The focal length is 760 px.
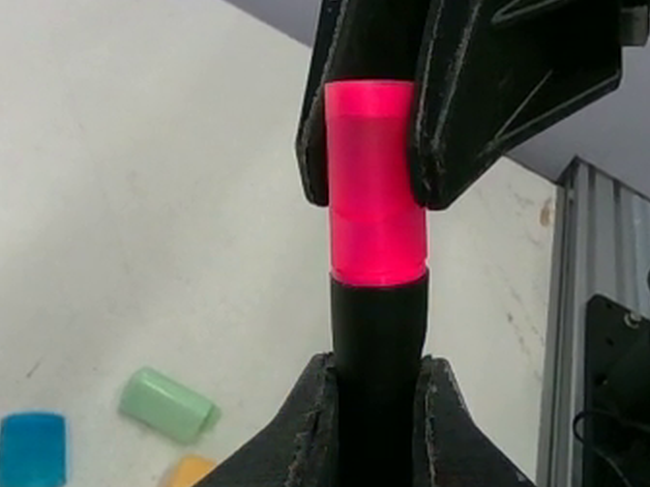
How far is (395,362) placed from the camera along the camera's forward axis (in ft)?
0.409

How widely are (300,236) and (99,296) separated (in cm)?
13.9

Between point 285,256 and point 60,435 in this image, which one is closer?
point 60,435

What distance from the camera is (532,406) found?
48.1 centimetres

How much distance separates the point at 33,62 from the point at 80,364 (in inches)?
9.12

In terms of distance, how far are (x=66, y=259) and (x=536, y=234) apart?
36.8 centimetres

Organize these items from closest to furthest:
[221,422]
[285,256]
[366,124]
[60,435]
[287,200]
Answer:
[366,124], [60,435], [221,422], [285,256], [287,200]

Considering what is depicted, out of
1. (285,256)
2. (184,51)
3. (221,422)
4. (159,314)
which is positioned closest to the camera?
(221,422)

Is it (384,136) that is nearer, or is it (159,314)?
(384,136)

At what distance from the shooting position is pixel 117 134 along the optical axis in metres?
0.504

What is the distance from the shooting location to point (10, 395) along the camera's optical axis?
14.27 inches

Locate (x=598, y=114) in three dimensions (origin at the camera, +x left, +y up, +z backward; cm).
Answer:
(-25.9, 12.2, -68.7)

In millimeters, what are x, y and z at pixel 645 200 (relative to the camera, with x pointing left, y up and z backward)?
(-319, 44, -718)

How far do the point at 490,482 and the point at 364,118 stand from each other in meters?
0.060

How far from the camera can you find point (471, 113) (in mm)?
132

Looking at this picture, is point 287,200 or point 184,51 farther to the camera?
point 184,51

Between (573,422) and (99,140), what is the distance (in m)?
0.351

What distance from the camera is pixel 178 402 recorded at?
1.207 ft

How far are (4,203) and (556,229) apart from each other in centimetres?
42.2

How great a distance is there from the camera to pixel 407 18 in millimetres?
143

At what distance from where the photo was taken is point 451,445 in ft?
0.322

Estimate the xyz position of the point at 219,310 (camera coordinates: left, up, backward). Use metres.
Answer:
(0.058, -0.038, -0.439)

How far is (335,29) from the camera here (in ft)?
0.452
